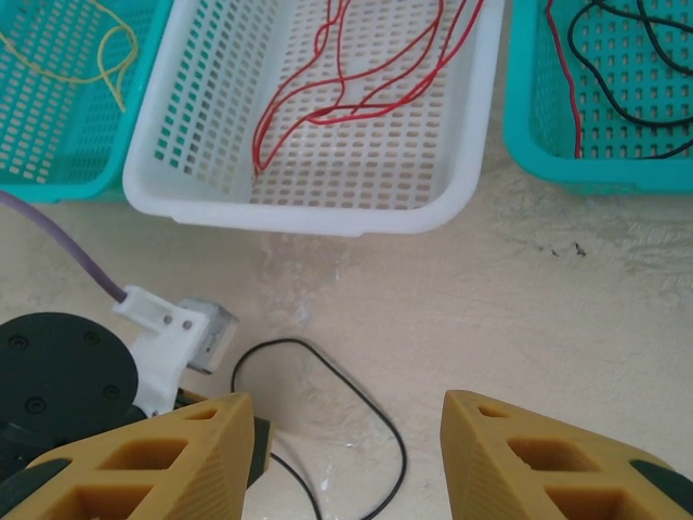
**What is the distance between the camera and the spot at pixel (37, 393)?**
about 153 mm

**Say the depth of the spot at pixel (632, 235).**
about 289 mm

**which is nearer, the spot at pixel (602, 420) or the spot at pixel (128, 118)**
the spot at pixel (602, 420)

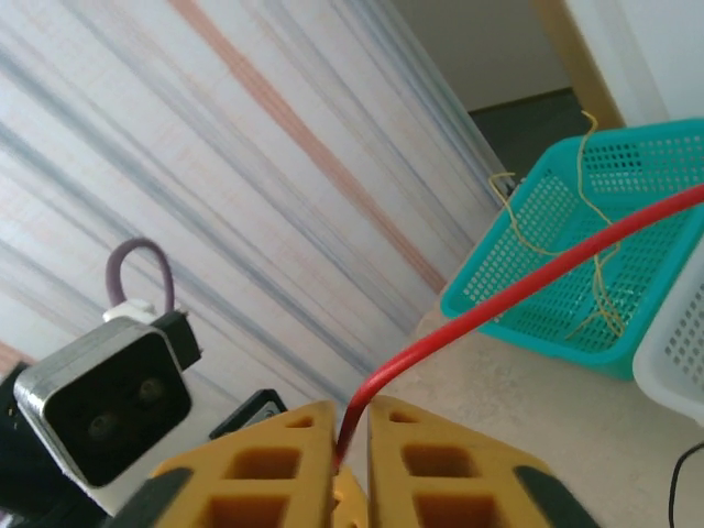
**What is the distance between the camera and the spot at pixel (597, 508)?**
about 422 mm

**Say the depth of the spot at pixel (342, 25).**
about 725 mm

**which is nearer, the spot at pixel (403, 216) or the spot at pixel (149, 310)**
the spot at pixel (149, 310)

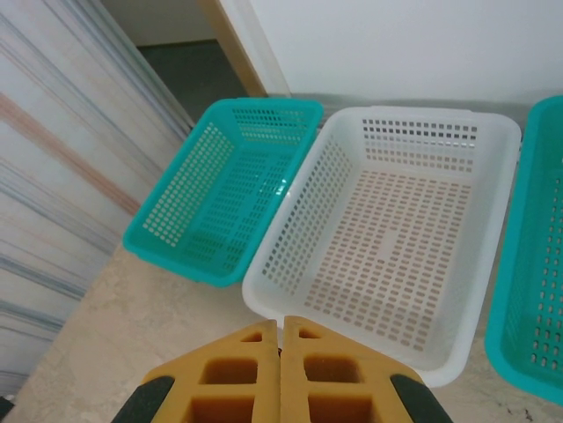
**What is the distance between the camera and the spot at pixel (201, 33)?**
about 2881 mm

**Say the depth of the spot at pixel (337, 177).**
about 569 mm

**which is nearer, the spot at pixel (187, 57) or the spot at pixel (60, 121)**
the spot at pixel (60, 121)

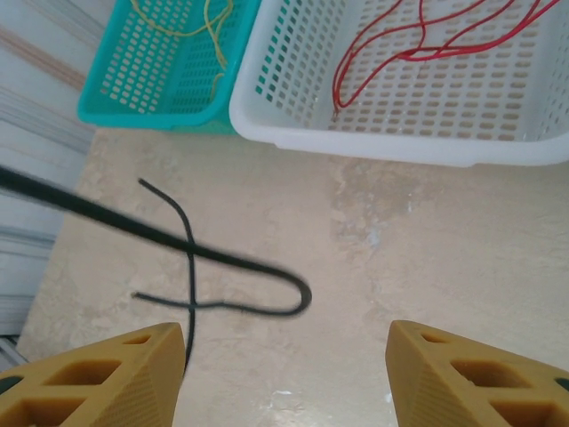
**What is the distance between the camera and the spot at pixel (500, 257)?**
about 271 mm

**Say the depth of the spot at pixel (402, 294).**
about 300 mm

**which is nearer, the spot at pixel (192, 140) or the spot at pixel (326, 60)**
the spot at pixel (326, 60)

